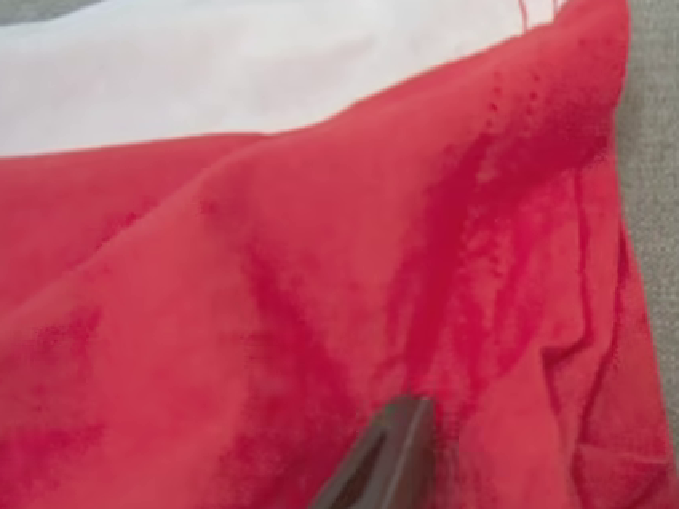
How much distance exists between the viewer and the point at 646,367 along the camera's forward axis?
101mm

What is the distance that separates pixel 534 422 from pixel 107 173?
3.61 inches

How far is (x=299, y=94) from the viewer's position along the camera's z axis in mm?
154

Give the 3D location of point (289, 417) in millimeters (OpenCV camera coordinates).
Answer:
(-7, 23, 115)

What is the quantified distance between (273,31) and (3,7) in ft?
0.28

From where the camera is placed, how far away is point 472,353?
11.2 centimetres

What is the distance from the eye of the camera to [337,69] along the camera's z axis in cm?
15.4

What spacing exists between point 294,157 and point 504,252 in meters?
0.04

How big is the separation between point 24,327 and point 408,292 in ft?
0.19

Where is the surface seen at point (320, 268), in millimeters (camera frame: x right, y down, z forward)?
(-3, 2, 125)

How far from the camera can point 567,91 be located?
12.4cm

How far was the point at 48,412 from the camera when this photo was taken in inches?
5.12

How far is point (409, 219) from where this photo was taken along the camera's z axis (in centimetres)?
12.3

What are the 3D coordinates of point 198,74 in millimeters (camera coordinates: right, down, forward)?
(-24, -32, 168)

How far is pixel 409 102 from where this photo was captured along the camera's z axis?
0.430 ft

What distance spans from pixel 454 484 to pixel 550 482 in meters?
0.01

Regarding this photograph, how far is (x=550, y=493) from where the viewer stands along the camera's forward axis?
92 millimetres
